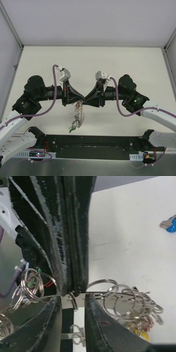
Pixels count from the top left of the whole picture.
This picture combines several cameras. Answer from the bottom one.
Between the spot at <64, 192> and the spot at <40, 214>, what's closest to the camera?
The spot at <64, 192>
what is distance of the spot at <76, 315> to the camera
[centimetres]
Around 44.7 cm
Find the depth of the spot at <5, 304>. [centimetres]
Around 51.0 cm
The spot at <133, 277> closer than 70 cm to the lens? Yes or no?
Yes
